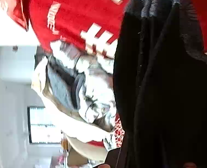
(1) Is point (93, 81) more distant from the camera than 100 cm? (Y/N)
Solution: N
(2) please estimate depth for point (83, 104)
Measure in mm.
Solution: 757 mm
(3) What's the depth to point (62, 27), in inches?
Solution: 23.0 in
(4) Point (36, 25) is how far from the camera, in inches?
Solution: 23.7 in
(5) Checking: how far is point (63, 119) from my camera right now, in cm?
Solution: 86.7 cm
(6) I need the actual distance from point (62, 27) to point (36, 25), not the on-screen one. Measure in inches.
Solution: 4.7 in
